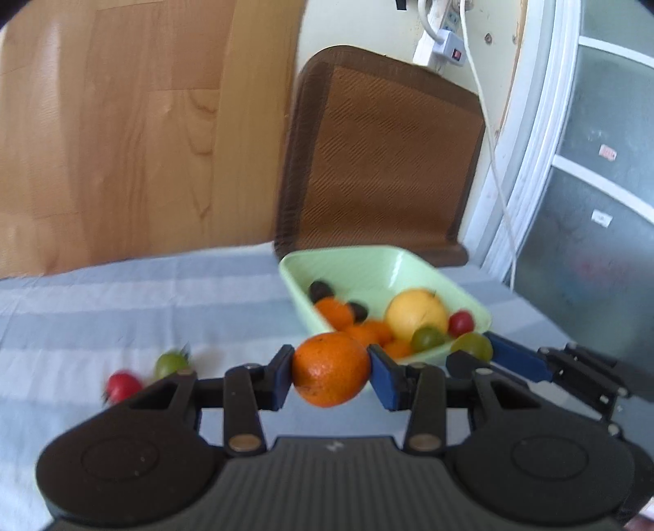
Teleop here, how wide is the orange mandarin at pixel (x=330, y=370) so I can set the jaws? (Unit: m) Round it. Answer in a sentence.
The orange mandarin at pixel (x=330, y=370) has a width of 0.04 m.
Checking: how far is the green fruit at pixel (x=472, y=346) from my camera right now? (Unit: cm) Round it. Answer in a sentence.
The green fruit at pixel (x=472, y=346) lies at roughly 17 cm from the camera.
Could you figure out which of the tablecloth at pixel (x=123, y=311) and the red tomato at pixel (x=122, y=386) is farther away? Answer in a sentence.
Between the tablecloth at pixel (x=123, y=311) and the red tomato at pixel (x=122, y=386), the greater distance from the camera belongs to the tablecloth.
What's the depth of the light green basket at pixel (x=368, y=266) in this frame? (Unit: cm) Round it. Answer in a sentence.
The depth of the light green basket at pixel (x=368, y=266) is 37 cm.
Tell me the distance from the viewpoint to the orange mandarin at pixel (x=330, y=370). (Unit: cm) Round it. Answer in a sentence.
The estimated depth of the orange mandarin at pixel (x=330, y=370) from the camera is 13 cm.
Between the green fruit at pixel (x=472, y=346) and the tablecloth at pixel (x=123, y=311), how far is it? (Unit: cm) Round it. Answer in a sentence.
The actual distance between the tablecloth at pixel (x=123, y=311) and the green fruit at pixel (x=472, y=346) is close to 32 cm.
